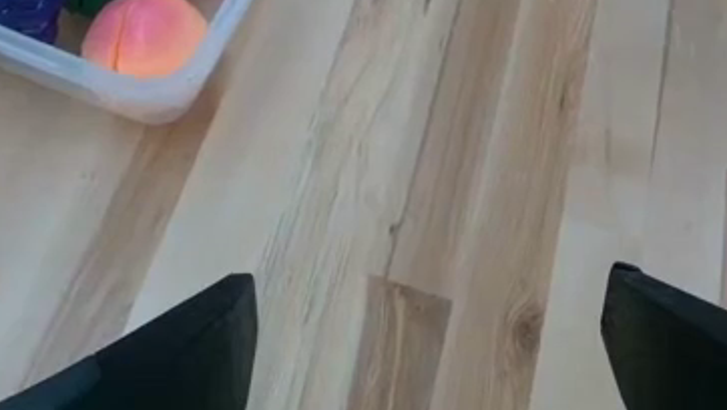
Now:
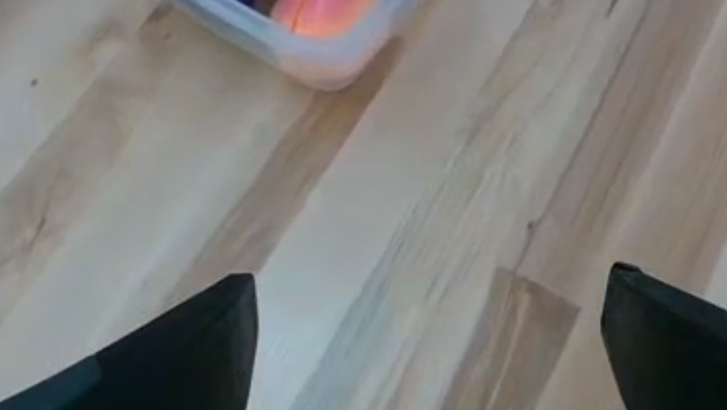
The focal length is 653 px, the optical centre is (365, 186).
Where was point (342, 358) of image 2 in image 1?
hidden
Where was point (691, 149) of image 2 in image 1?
[520, 131]
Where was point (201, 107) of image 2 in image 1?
[12, 160]
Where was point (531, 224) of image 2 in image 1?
[392, 227]
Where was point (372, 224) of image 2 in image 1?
[235, 258]
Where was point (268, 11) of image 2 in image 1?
[77, 47]
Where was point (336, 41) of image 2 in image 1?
[172, 77]
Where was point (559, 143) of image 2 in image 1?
[403, 143]
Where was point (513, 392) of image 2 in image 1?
[406, 397]
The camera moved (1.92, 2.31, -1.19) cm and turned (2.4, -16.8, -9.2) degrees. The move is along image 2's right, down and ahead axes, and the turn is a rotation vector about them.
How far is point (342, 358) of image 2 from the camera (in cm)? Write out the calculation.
Match in image 1: hidden, so can't triangulate
Depth by eye ≈ 27.8 cm
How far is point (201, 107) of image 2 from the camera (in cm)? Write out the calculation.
Match in image 1: (12, 160)
Lens distortion: small
Corrected for the turn = (12, 160) rotated by (-2.4, 16.8, 9.2) degrees = (236, 153)
Parallax in y = 153 - 107 = 46 px
Pixels from centre = 153 - 186 = -33 px
Depth = (focal length × move down - pixels from centre × move ahead) / parallax = (653 × 2.31 - (-33) × (-1.19)) / 46 = (1508.43 - 39.27) / 46 = 1469.16 / 46 = 31.9 cm
